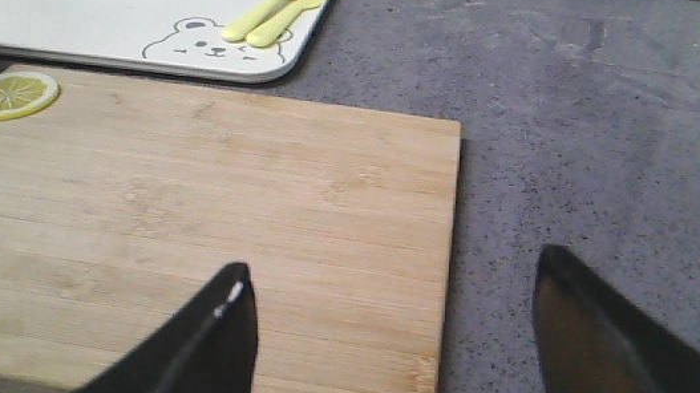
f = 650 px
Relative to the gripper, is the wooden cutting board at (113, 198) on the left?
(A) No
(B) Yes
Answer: B
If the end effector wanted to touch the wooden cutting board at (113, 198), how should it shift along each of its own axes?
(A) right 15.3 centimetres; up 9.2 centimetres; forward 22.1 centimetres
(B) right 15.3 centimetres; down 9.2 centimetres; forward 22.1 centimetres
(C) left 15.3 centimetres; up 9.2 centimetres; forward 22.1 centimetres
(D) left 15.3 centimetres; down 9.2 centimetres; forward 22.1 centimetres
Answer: D
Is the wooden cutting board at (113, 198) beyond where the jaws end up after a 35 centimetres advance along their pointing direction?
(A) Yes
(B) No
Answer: B
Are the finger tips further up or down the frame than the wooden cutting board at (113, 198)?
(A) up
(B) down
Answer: B
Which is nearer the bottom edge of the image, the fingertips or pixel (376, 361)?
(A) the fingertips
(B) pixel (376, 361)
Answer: B
